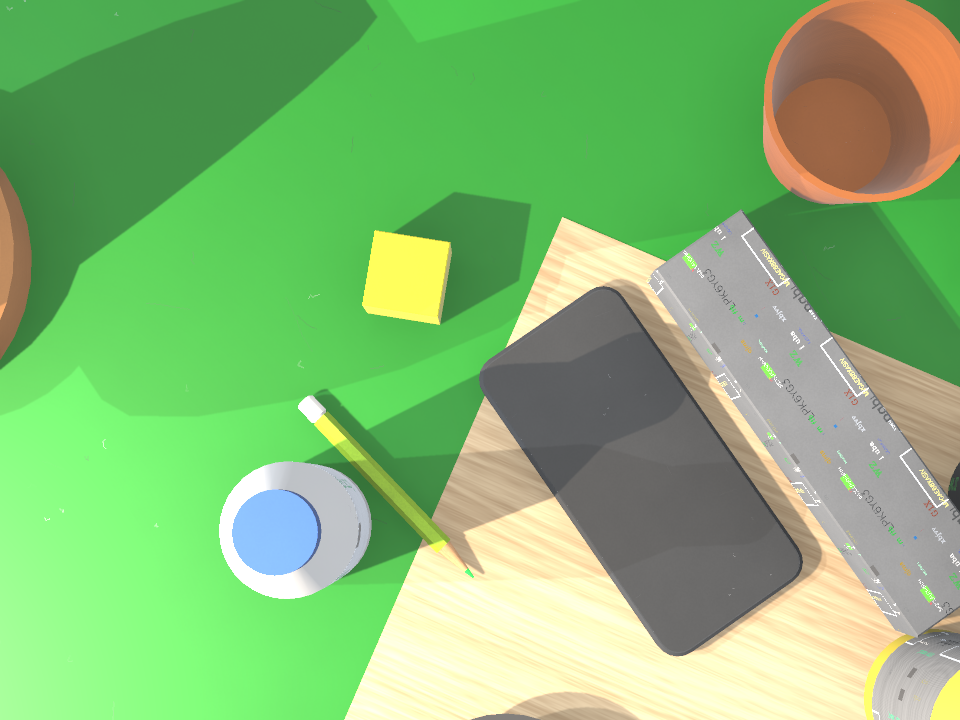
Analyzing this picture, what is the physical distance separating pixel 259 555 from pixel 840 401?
0.803ft

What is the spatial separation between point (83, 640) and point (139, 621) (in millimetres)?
25

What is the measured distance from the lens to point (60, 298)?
2.338ft

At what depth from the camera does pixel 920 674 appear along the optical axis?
63.0 centimetres

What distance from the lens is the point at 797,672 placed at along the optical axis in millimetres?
699

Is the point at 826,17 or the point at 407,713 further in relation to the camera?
the point at 407,713

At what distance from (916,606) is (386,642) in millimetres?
217

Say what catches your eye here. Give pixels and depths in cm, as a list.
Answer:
- cup (862, 102): 71.4 cm
- bottle (294, 528): 58.2 cm

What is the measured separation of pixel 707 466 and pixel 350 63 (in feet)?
0.757

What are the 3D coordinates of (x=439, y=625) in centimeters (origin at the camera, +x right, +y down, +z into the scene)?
(-1.7, 11.2, 70.1)

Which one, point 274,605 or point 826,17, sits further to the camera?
point 274,605

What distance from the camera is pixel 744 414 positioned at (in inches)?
27.56

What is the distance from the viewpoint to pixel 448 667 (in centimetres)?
70.0

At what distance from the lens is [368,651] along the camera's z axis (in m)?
0.701

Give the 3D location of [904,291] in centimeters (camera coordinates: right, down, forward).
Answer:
(18.1, -2.9, 71.2)

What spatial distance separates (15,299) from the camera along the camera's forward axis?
2.271 ft

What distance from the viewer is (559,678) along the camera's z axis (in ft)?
2.294
